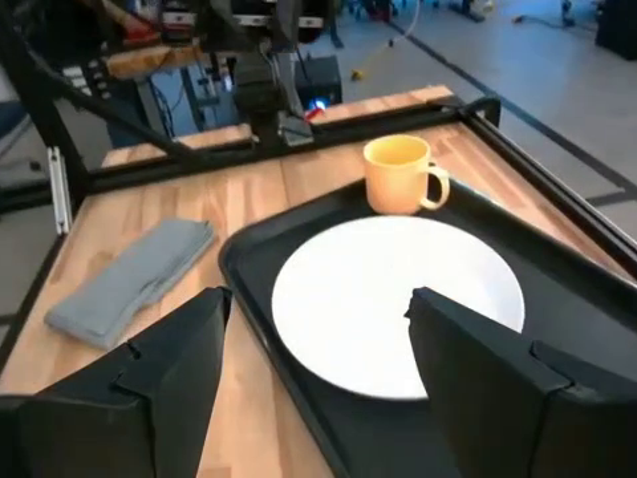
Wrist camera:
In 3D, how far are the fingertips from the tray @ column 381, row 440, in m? Roughly 0.310 m.
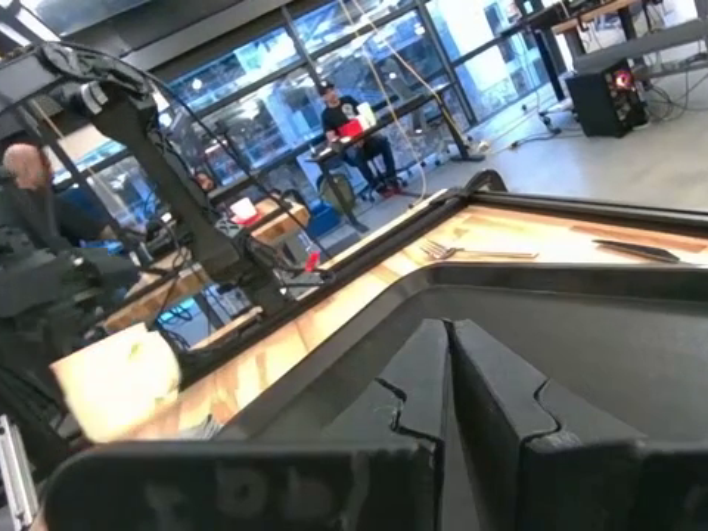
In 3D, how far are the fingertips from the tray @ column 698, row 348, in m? Roughly 0.274 m.
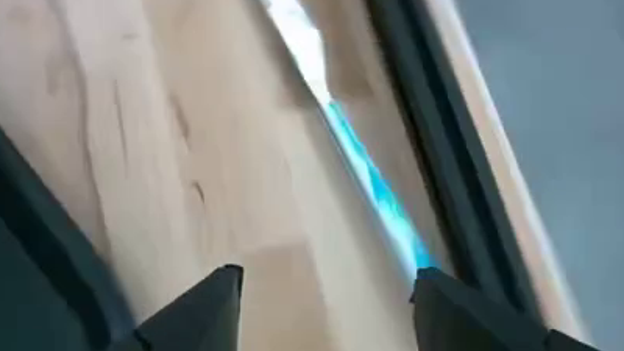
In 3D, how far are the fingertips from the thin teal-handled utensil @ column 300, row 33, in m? Roughly 0.155 m.
